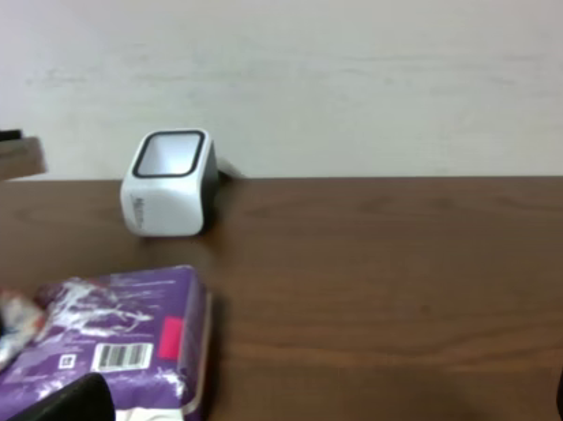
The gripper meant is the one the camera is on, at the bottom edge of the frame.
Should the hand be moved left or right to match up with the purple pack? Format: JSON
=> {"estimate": "left"}
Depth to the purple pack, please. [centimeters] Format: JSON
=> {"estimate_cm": 27.8}
